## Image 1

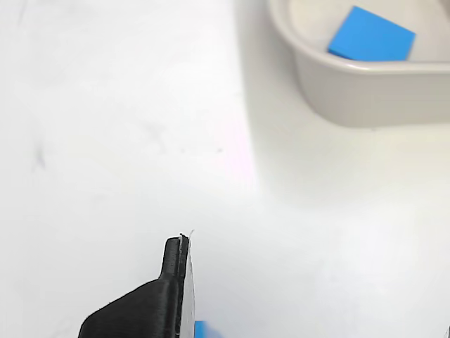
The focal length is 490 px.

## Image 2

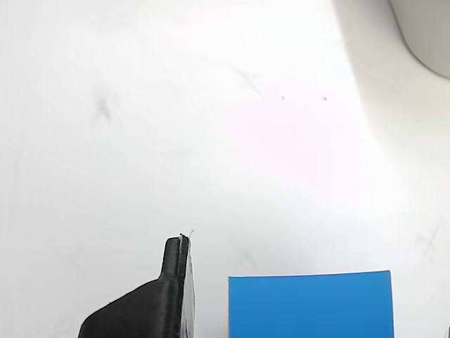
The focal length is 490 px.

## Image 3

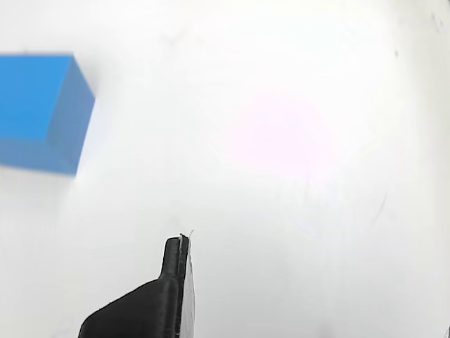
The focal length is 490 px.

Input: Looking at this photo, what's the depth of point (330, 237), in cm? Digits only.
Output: 23.5
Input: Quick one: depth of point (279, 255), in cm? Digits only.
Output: 23.2
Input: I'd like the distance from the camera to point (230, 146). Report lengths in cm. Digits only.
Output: 25.1
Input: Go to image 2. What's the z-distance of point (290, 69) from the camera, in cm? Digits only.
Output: 28.5
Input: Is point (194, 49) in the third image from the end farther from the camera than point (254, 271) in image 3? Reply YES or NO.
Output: YES
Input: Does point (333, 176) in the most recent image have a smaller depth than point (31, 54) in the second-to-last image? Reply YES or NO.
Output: YES
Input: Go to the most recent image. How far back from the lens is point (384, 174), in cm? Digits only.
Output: 24.7
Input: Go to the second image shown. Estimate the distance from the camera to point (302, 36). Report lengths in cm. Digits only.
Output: 29.6
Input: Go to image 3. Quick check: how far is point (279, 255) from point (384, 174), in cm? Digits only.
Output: 7.1
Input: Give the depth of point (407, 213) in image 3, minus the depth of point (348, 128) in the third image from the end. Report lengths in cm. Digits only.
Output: -8.5
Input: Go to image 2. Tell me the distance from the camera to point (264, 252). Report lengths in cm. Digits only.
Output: 23.6
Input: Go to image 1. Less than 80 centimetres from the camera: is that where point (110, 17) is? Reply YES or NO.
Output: YES
